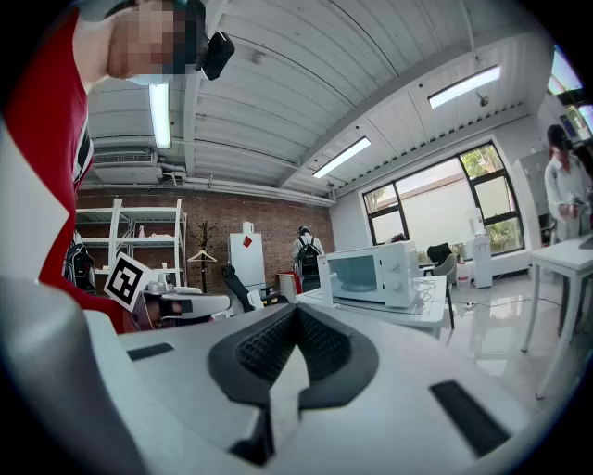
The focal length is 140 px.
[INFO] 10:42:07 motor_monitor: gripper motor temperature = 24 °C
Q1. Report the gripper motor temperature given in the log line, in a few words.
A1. 24 °C

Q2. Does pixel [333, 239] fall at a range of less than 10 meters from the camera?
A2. Yep.

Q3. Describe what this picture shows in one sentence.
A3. A fisheye view over a gripper shows a bright room with a few people, white tables, shelving, a kitchen appliance and large windows.

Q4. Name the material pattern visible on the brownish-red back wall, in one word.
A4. Brick

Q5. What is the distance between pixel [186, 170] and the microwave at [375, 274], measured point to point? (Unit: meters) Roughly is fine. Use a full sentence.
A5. Measured point to point, pixel [186, 170] and the microwave at [375, 274] are 3.0 meters apart.

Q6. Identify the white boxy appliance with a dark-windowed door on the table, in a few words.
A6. A microwave oven

